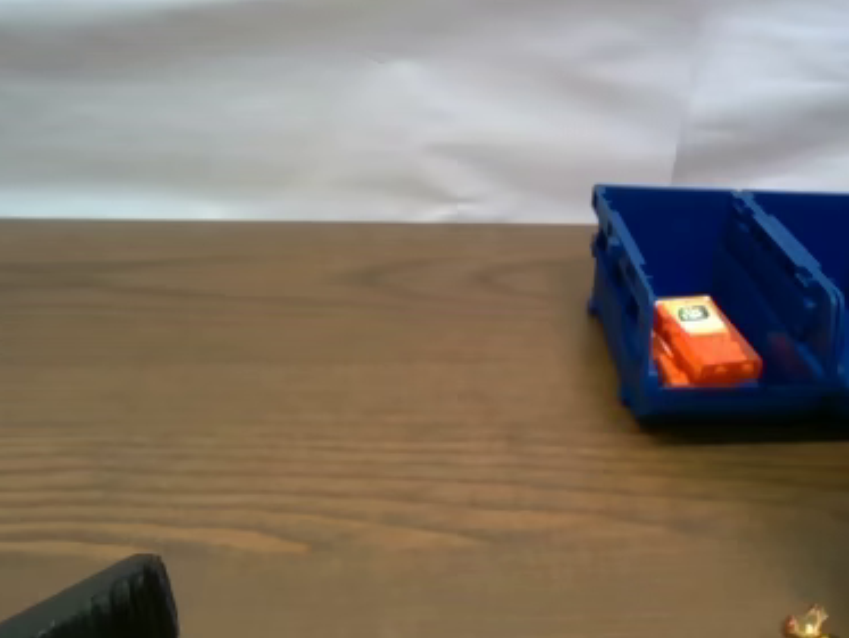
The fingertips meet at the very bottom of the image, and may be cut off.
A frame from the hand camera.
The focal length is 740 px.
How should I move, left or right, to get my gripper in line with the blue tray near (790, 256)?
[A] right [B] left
A
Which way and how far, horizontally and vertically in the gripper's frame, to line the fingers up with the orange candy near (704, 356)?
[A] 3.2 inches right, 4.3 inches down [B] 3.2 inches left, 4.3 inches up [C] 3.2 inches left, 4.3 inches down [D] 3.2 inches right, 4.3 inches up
A
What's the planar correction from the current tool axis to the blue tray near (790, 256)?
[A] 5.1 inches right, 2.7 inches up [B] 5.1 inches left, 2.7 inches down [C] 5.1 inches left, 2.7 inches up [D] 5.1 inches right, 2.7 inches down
D
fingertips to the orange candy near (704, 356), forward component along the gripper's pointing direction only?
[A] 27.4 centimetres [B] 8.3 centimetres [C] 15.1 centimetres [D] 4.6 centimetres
A
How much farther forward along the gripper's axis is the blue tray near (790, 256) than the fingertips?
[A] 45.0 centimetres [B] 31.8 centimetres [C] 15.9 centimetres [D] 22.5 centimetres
B
